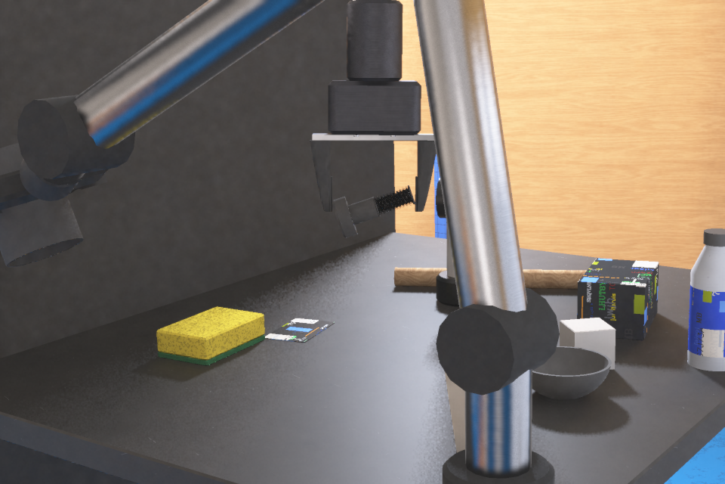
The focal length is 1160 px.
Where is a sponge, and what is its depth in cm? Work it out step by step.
Pixel: (211, 336)
Endpoints: (159, 356), (264, 315)
Size in the image = sqrt((264 - 159)^2 + (356 - 315)^2) = 113 px
Actual size ≈ 12.9 cm
Distance = focal length * actual size / size in the image = 1160 * 12.9 / 113 = 132.4 cm
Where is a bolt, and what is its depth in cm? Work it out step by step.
Pixel: (368, 209)
Endpoints: (337, 220), (411, 195)
Size in the image = sqrt((411 - 337)^2 + (220 - 195)^2) = 78 px
Actual size ≈ 7.4 cm
Distance = focal length * actual size / size in the image = 1160 * 7.4 / 78 = 110.1 cm
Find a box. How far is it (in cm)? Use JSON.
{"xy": [620, 296], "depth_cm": 131.7}
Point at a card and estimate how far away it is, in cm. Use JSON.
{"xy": [299, 330], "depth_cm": 138.9}
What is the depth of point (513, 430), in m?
0.873
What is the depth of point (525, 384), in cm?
87.2
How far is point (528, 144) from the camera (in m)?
3.864
